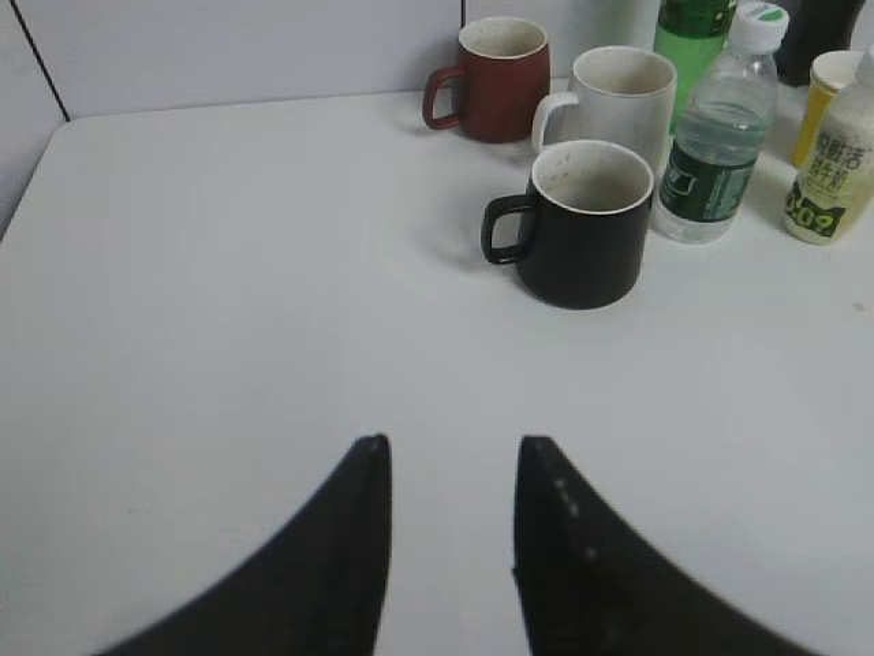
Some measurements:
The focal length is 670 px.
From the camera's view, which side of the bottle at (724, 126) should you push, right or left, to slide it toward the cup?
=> Right
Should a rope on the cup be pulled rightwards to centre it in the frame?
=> No
